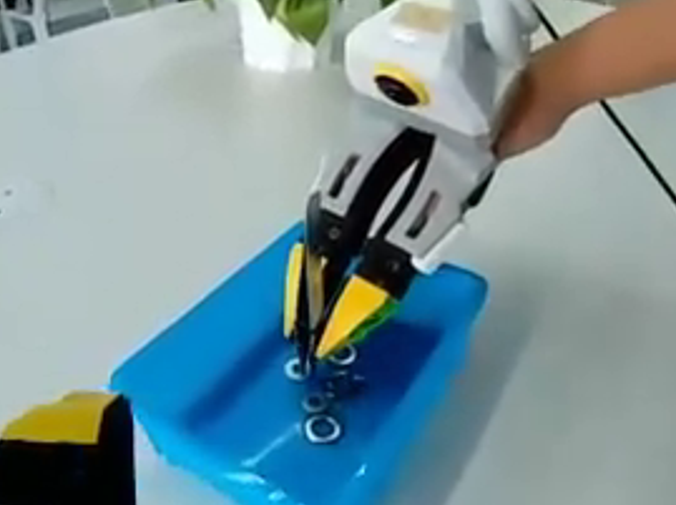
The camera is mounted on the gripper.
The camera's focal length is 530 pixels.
- the surface at (3,177) minus the container near (207,403) depth (centimetres): 18.9
- camera-nearest of the surface at (26,141) and the surface at (649,463): surface at (649,463)
- depth of the surface at (234,410) (centimetres): 27.1
- camera depth of the surface at (305,255) (centimetres): 26.9
- the surface at (187,106) depth (from camera) (centimetres): 60.9
